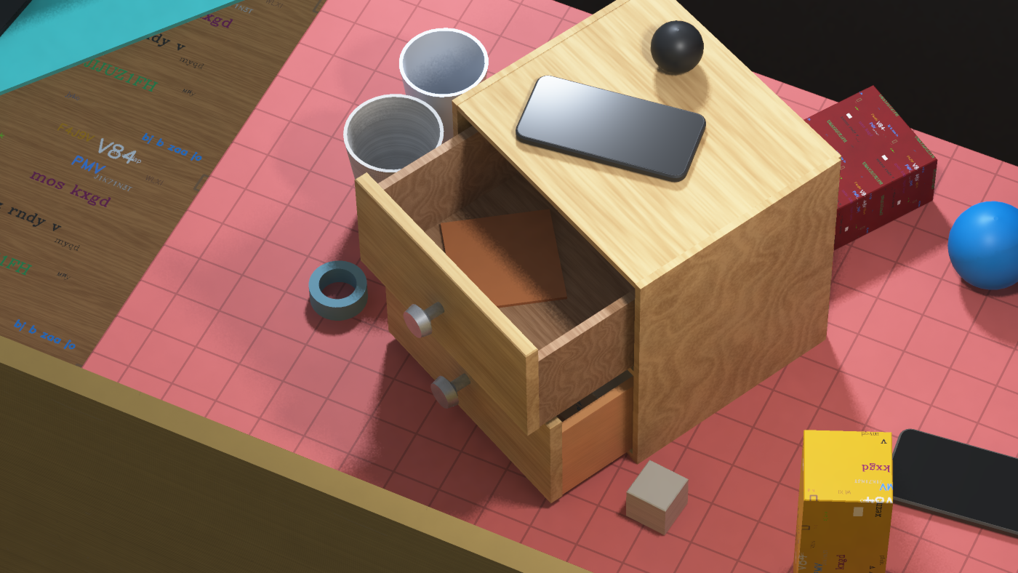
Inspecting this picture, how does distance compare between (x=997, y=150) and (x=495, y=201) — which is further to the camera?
(x=997, y=150)

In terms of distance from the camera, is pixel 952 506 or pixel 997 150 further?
pixel 997 150

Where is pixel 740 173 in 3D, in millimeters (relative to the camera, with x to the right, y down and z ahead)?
(182, -89, 3119)

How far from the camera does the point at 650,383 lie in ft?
10.392

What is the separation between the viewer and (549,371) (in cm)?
307.2

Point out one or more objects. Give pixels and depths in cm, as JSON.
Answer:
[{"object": "box", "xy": [844, 502], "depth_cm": 299.3}, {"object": "ball", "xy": [986, 245], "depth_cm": 329.2}]

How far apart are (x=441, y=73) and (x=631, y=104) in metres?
0.319

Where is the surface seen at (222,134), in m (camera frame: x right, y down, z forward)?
(-0.332, -0.177, 4.593)

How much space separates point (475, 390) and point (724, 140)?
0.294 meters

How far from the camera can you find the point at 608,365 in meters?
3.127

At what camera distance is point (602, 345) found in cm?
309.9

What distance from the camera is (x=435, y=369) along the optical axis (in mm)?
3277

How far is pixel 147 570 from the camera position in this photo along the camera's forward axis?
288.8 centimetres

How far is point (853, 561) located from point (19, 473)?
2.147 ft

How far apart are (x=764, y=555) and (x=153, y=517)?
594 millimetres

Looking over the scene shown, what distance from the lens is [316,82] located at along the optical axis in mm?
3494

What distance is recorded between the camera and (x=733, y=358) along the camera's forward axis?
3233 mm
